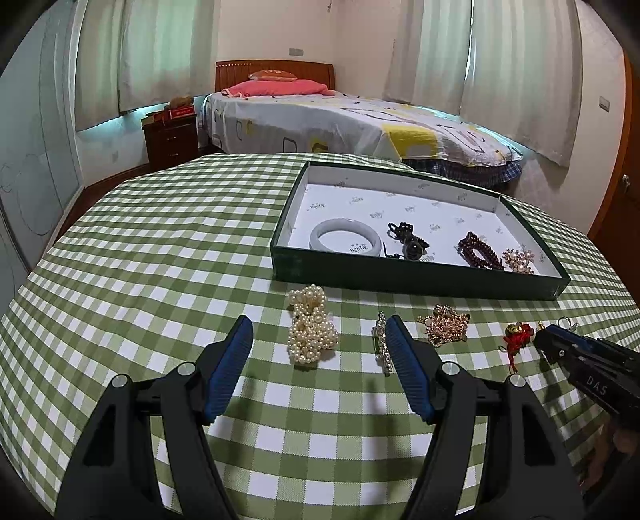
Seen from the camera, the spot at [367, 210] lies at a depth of 29.6 cm.
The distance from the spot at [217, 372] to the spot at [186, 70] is 242.0 cm.
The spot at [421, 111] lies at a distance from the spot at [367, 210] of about 166.0 cm.
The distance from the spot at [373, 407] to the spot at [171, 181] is 43.5 cm.
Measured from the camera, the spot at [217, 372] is 7.3 cm away.
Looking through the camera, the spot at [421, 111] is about 143.7 cm away.
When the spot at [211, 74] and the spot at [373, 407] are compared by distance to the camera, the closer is the spot at [373, 407].
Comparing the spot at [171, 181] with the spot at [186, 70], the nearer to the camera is the spot at [171, 181].
